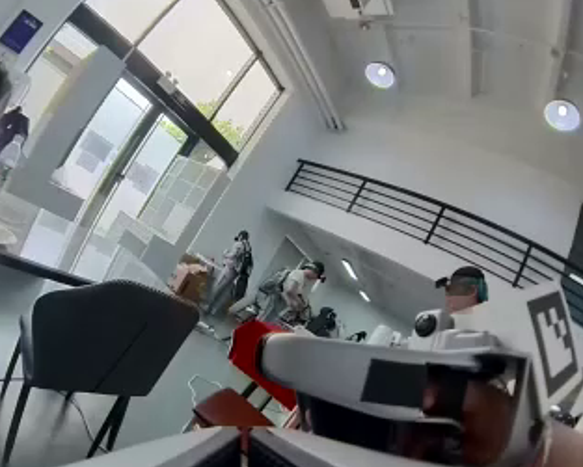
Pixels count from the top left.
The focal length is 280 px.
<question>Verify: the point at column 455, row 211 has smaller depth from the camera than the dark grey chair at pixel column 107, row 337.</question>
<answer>Nope</answer>
